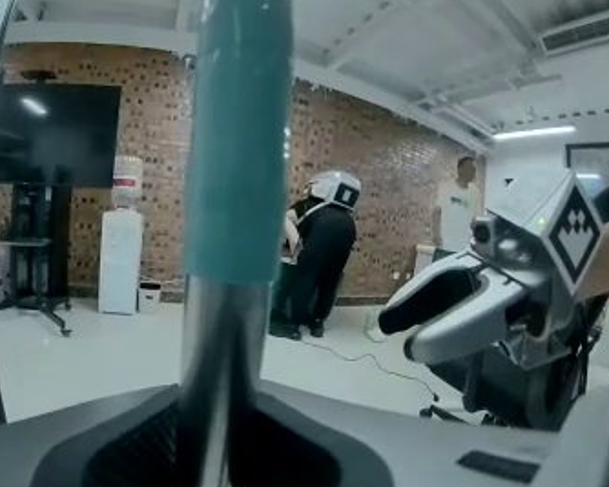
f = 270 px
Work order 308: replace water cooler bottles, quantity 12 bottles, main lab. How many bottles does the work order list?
12 bottles

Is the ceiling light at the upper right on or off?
On

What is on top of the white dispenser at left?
A large water bottle is on top of it.

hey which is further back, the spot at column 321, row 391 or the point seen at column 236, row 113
The spot at column 321, row 391

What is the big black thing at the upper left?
A flat screen

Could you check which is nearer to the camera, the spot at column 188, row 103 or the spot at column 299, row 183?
The spot at column 188, row 103

